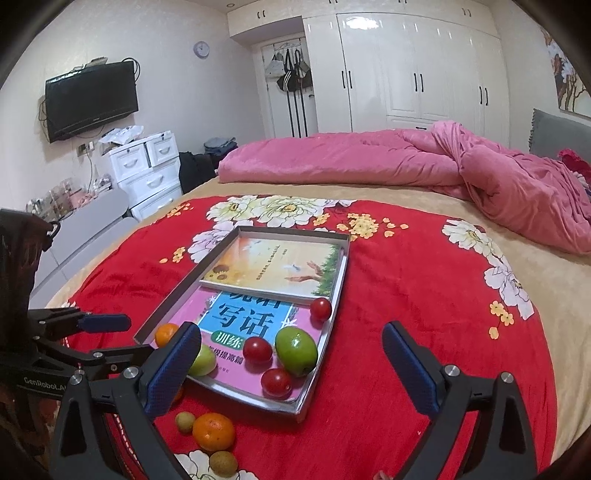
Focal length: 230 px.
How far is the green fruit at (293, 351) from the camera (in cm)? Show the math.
True size ~ 3.7 cm
Edge pixels: (280, 360), (313, 339)
Apparent size = sqrt((313 - 280)**2 + (360 - 339)**2) = 39 px
Depth = focal length * true size / apparent size = 230 * 3.7 / 39 = 21.8 cm
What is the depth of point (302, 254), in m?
0.380
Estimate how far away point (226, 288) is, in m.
0.324
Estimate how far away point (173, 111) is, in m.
1.592
